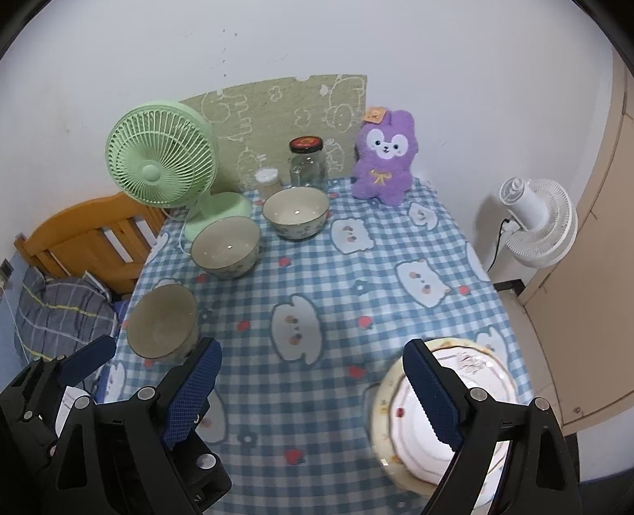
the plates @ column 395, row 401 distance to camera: 0.240 m
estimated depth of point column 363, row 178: 0.539 m
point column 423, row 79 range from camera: 0.444 m
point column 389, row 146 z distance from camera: 0.488 m
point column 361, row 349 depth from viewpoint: 0.337 m
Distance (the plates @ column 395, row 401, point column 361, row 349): 0.105 m
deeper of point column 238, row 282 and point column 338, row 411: Point column 238, row 282
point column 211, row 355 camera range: 0.100 m
